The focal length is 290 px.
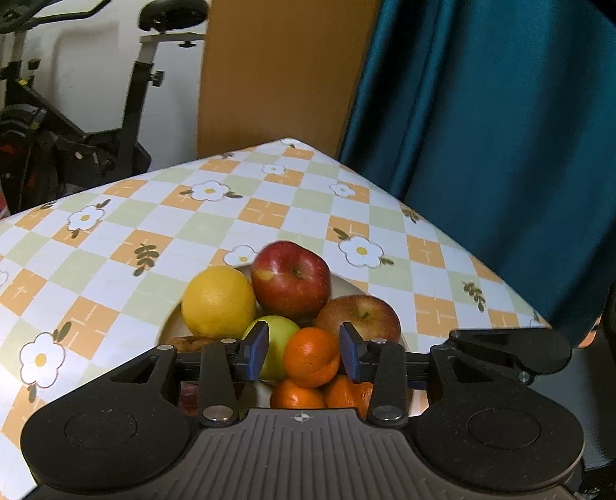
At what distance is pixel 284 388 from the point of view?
0.541ft

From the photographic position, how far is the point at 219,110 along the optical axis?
1.621 ft

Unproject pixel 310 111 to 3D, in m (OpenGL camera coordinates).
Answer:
(0.015, 0.302, -0.529)

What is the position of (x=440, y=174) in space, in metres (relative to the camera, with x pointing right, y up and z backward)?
(0.226, 0.142, -0.421)

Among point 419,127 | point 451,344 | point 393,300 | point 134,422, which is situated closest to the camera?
point 134,422

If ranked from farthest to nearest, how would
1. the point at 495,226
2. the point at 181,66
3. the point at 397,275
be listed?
the point at 181,66
the point at 495,226
the point at 397,275

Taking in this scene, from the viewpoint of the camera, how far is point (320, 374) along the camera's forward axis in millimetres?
154

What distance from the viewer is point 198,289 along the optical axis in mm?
188

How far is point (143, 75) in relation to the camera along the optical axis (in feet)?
2.022

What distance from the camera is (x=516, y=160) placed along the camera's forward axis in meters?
0.307

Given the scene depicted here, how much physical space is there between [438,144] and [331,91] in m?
0.240

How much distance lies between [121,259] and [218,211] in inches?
5.24

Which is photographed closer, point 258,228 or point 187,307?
point 187,307

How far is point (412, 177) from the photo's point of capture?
0.534 metres

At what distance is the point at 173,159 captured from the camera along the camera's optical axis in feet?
3.570

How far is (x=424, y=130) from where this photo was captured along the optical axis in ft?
1.522

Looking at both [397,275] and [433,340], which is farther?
[397,275]

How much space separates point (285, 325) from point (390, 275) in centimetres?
17.0

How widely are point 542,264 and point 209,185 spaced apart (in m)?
0.504

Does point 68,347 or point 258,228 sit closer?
point 68,347

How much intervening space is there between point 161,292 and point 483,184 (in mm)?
444

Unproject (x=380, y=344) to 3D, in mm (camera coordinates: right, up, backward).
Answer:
(30, -32, -104)

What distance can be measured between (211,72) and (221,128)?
0.401ft
